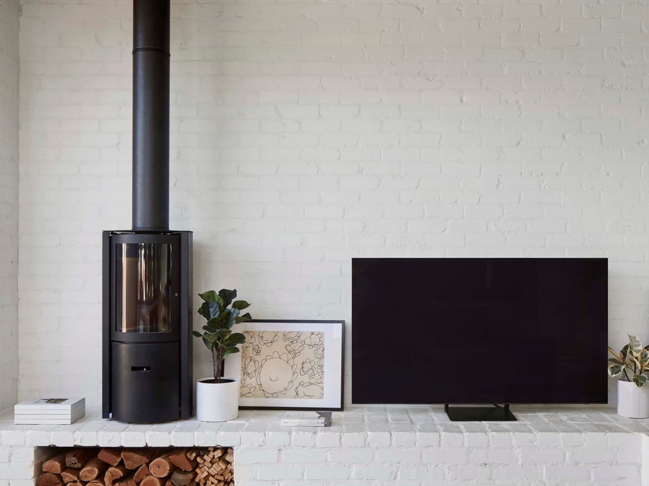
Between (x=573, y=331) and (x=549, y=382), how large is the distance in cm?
30

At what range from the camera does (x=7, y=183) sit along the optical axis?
3.95m

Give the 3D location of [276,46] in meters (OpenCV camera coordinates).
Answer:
(-0.27, -1.12, 4.03)

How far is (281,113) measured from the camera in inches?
158

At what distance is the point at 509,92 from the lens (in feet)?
13.0

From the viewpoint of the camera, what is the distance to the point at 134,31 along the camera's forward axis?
371cm

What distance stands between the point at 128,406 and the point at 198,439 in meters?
0.41

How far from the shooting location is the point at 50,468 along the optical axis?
3.60 metres

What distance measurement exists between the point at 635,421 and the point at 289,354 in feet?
6.15

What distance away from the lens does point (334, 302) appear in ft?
13.2

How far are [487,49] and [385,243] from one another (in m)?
1.25

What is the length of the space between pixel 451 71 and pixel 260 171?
123 cm

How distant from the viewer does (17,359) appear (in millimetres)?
4063

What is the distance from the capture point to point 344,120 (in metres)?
4.00

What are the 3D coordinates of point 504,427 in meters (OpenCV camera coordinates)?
(0.91, 0.93, 3.54)

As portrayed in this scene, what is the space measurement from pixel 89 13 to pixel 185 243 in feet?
4.85

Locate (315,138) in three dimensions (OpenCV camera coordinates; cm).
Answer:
(-5, -59, 401)

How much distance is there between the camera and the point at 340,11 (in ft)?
13.1
